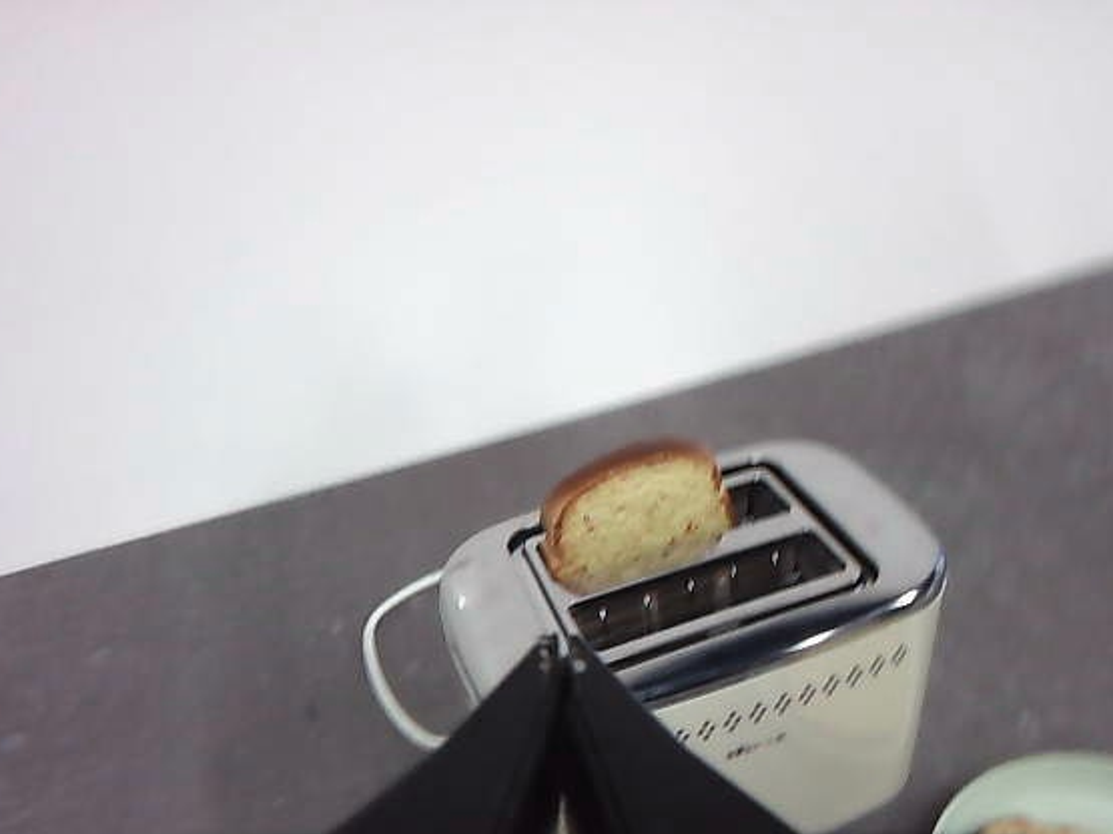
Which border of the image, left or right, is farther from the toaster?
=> left
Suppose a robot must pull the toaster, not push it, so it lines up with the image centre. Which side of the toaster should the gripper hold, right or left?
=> left
